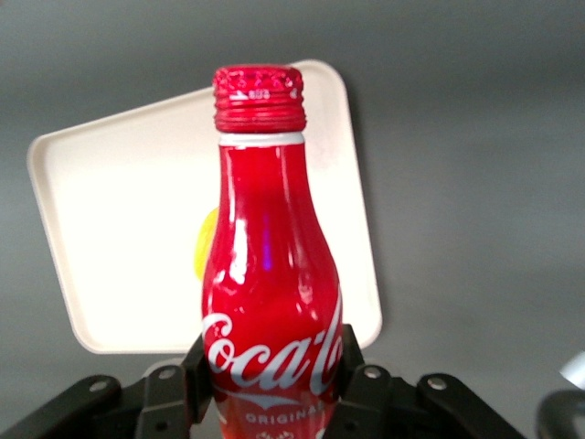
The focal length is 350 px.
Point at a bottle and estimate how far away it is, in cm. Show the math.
Position in the image: (271, 304)
Opposite edges: (210, 251), (329, 251)
Apparent size = 329 - 210 = 119 px
Real size ≈ 3.9 cm
Distance from the camera = focal length × real size / apparent size = 350 × 3.9 / 119 = 11.5 cm
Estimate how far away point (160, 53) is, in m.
0.35
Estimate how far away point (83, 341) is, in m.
0.43
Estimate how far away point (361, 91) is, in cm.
30.5
